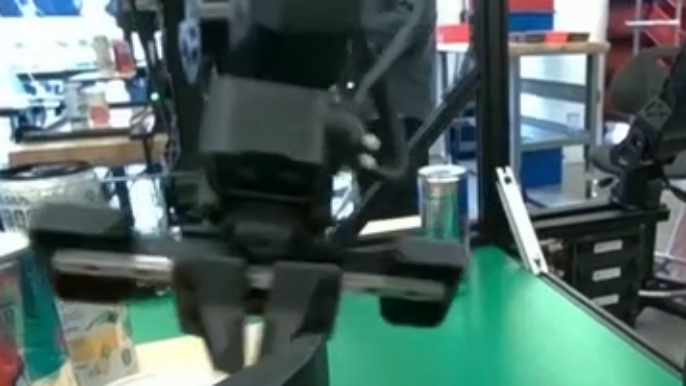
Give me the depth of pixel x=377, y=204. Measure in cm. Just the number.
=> 84.4
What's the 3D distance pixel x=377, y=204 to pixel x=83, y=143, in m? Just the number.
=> 1.378
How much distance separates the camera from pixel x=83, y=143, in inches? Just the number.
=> 77.4
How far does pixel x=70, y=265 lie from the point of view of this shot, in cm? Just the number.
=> 28.9
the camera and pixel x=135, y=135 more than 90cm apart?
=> yes
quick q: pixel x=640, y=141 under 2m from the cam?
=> yes
